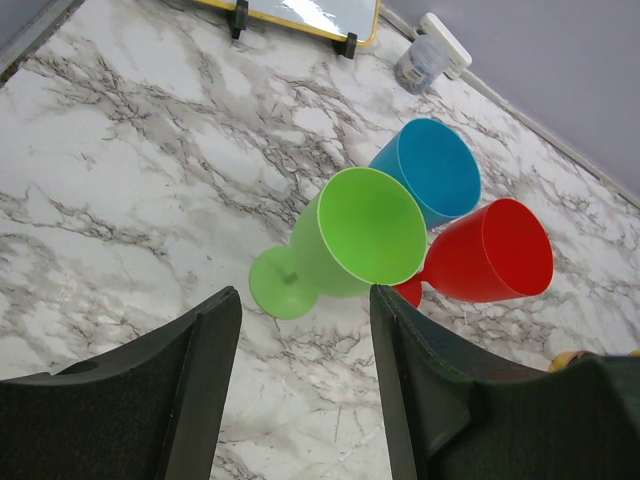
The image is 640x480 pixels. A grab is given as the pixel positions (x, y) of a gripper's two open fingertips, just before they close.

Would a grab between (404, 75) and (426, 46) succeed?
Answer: Yes

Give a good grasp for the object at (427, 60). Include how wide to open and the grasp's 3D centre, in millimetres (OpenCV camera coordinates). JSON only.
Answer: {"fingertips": [[401, 44], [439, 85]], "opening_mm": 81, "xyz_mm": [140, -259, 561]}

